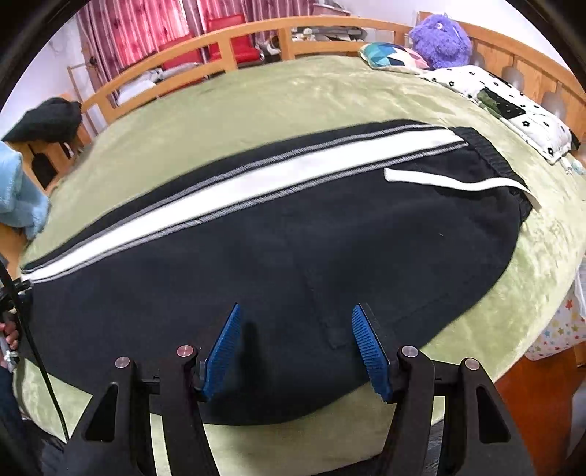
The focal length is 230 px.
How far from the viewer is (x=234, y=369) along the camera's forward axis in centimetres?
13.9

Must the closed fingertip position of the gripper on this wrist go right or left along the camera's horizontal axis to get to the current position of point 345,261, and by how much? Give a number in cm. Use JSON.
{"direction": "right", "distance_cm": 3.6}

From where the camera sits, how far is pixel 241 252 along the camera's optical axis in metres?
0.192

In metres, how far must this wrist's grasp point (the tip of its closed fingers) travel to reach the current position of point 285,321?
0.030

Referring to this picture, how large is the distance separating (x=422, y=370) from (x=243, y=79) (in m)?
0.942

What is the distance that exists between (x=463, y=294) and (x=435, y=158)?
0.159m

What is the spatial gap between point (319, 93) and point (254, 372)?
595 millimetres

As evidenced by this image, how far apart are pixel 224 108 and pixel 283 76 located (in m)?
0.309

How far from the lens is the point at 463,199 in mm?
190

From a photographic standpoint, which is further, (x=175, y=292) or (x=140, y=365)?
(x=175, y=292)

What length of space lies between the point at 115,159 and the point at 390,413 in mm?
790

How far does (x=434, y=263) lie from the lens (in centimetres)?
16.3

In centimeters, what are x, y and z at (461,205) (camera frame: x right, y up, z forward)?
(17.0, 4.6, 18.7)

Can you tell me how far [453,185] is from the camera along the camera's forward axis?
0.197 meters

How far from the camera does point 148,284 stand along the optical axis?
186 millimetres

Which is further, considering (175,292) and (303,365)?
(175,292)

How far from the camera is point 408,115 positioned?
370 mm

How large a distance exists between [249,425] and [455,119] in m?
0.644

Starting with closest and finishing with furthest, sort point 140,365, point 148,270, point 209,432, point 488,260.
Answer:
point 140,365 → point 209,432 → point 488,260 → point 148,270

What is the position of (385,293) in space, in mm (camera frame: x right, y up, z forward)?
(65, -33, 157)

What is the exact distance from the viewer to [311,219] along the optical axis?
0.201 m

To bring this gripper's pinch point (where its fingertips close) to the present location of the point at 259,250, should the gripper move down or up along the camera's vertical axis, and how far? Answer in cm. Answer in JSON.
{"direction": "up", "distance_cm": 3.6}

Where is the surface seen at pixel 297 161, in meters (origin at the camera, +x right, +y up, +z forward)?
(0.000, 0.094, 0.230)

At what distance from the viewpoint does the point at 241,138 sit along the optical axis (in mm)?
362

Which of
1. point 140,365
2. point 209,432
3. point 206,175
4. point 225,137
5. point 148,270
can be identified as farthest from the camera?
point 225,137

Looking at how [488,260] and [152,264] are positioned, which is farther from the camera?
[152,264]

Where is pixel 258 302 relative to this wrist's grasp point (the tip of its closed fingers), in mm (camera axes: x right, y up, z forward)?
(-30, -3, 34)
